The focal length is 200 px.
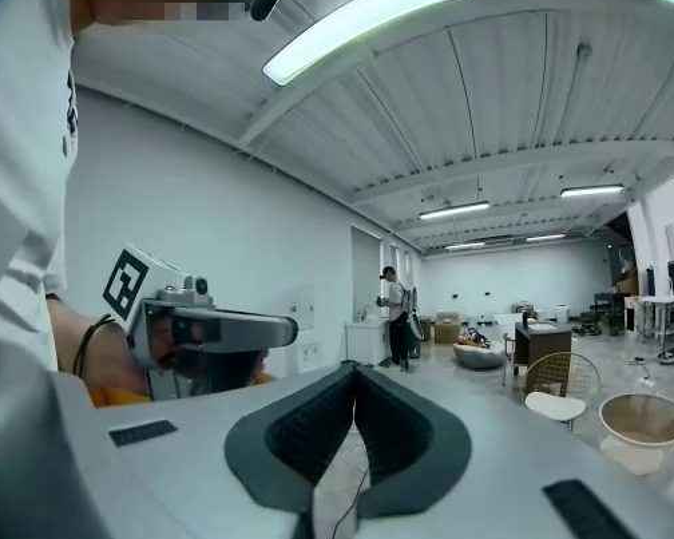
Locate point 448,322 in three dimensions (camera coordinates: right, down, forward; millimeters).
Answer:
(2600, 1284, 4239)

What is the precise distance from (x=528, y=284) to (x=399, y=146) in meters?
5.157

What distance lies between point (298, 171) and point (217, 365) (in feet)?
8.223

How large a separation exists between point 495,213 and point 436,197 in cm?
149.4

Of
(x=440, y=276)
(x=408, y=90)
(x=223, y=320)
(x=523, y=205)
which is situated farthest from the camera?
(x=440, y=276)

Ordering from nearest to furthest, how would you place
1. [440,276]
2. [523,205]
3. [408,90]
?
[408,90] < [523,205] < [440,276]

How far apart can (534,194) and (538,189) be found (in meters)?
0.235

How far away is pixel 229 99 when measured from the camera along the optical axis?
4.508ft

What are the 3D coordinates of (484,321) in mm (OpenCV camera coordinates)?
(3973, 1460, 4557)

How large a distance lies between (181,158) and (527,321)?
13.094ft

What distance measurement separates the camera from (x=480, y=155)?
1958 mm

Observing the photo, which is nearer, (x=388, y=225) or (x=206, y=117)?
(x=206, y=117)

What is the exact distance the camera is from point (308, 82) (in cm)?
110.0

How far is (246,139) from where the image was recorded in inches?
65.45

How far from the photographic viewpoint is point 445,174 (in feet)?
7.375

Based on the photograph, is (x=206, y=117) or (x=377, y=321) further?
(x=377, y=321)

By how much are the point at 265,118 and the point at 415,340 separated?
3513 mm

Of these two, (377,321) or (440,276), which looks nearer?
(377,321)

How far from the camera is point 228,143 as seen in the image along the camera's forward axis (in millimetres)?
1820

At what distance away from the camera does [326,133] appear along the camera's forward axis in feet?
6.196

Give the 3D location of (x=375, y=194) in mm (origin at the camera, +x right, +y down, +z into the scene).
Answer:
(562, -1132, 2880)

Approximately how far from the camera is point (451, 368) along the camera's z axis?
2724mm

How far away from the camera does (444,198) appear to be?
320.6 cm
